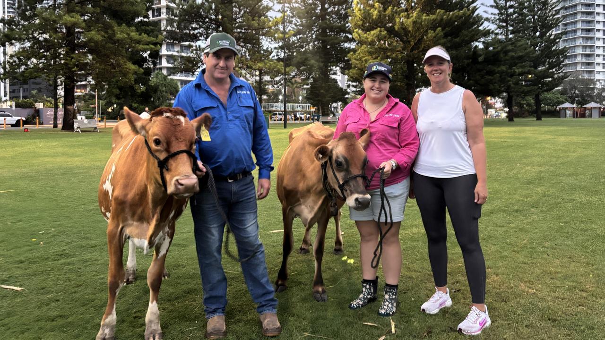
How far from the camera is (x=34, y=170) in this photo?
1177 centimetres

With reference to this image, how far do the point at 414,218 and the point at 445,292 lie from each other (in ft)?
10.6

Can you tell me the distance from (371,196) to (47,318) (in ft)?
10.0

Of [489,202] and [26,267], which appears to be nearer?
[26,267]

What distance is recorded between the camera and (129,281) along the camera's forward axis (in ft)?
15.0

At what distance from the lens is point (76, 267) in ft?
15.9

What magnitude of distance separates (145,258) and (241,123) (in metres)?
2.79

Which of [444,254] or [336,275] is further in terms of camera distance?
[336,275]

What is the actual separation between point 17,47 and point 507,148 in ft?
108

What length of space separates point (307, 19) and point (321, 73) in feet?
20.0

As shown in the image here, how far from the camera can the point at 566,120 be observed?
48.2 meters

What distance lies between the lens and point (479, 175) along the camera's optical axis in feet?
11.3

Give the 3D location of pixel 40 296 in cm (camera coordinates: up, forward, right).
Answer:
(-122, 408, -252)

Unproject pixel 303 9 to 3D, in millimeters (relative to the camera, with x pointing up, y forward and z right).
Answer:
(17323, 45812, 128)

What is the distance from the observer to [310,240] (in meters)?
6.10

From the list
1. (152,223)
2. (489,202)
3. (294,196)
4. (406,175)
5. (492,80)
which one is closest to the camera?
(152,223)

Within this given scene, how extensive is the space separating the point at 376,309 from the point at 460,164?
60.0 inches

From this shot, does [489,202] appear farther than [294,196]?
Yes

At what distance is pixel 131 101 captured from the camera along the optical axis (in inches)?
1684

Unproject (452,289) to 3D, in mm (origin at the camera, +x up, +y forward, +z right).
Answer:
(-1212, 4293, 1513)

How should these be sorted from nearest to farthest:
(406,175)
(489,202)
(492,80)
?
(406,175) → (489,202) → (492,80)

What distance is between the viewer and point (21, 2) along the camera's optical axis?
28.2 metres

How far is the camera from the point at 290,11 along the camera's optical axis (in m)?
46.2
